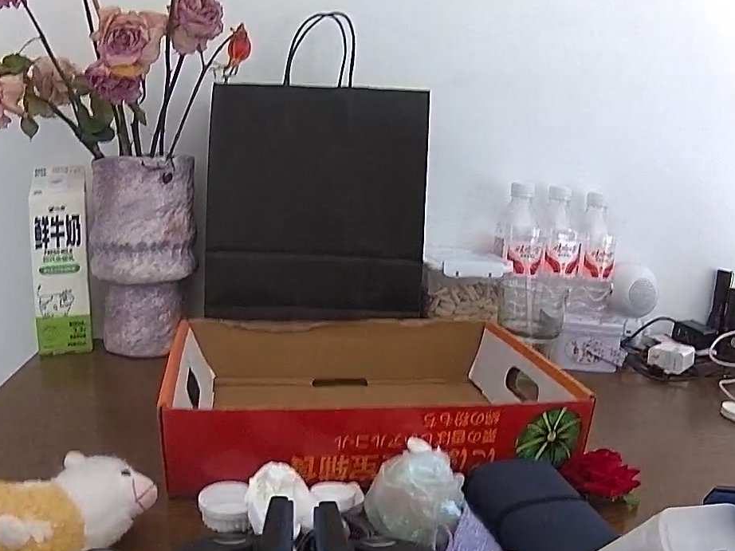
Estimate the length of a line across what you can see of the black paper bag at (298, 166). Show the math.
Real span ≈ 24.8 cm
Opposite edges: (209, 163), (426, 172)
Span in pixels = √((426 − 209)² + (172 − 163)²) = 217 px
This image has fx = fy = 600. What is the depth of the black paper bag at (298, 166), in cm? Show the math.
Distance from the camera = focal length × real span / span in pixels = 600 × 24.8 / 217 = 68.6 cm
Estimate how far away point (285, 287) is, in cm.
69.3
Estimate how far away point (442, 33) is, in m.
0.70
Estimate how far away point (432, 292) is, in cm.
70.6
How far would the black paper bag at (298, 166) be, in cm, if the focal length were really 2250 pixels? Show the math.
Distance from the camera = focal length × real span / span in pixels = 2250 × 24.8 / 217 = 257.1 cm
